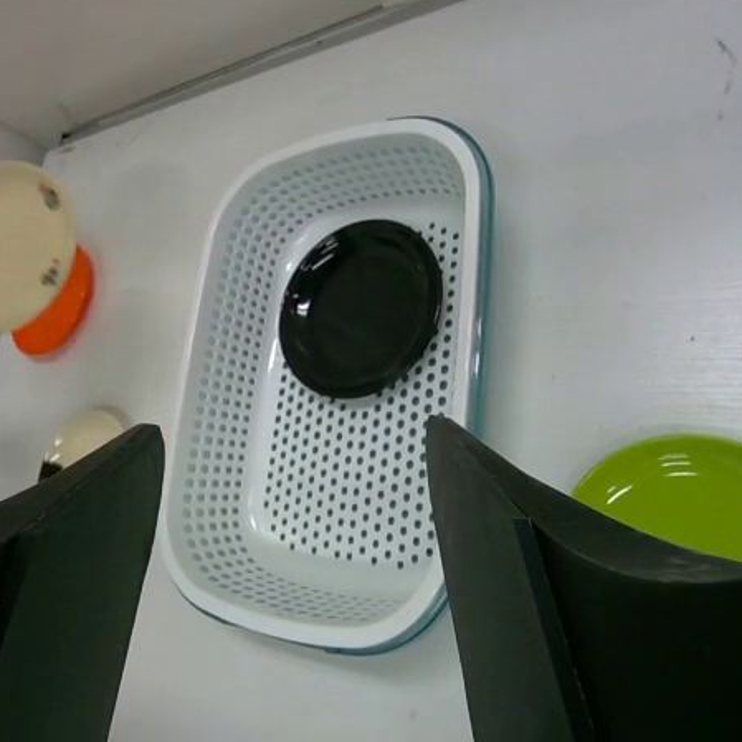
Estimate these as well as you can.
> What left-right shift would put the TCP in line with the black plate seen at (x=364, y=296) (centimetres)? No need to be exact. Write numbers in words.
right by four centimetres
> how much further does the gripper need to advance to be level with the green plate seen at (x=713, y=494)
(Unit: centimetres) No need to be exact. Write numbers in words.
nine centimetres
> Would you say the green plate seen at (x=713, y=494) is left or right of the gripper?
right
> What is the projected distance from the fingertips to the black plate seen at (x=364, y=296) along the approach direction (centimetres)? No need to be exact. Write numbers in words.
twenty-nine centimetres
